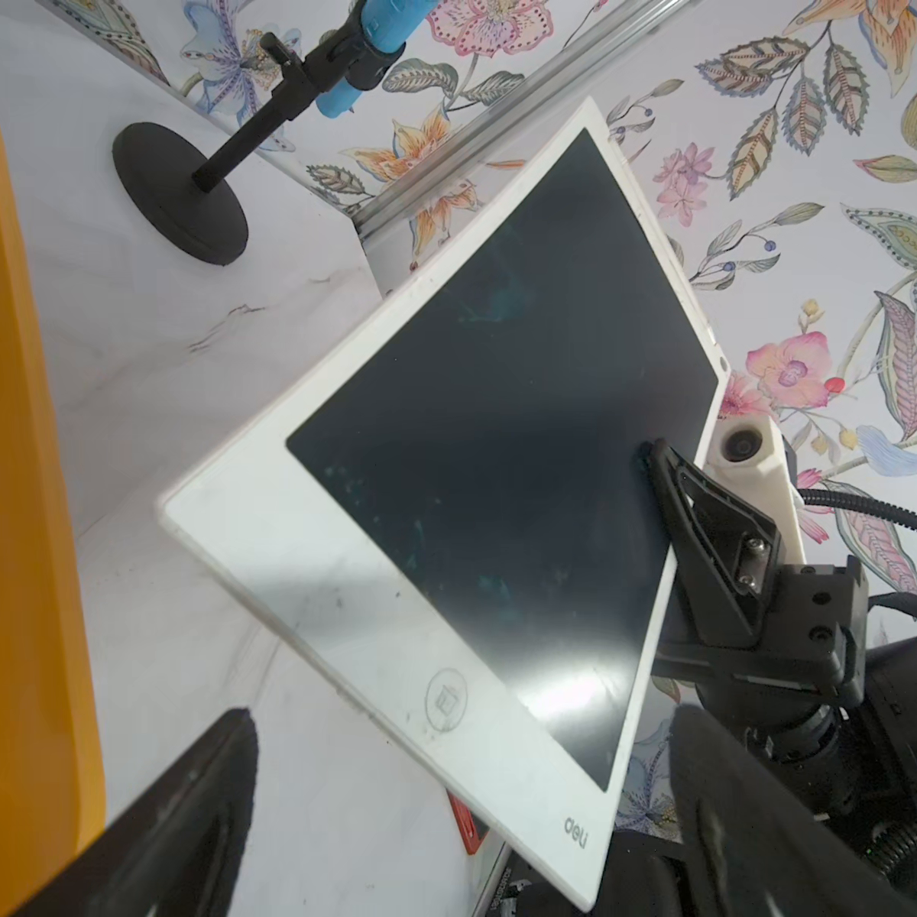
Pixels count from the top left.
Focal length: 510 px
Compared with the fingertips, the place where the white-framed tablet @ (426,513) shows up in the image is higher.
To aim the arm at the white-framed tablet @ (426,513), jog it 1.0 cm left and 1.8 cm up.
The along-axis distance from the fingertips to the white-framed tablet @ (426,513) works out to 4.2 cm.
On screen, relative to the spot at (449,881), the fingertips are higher.
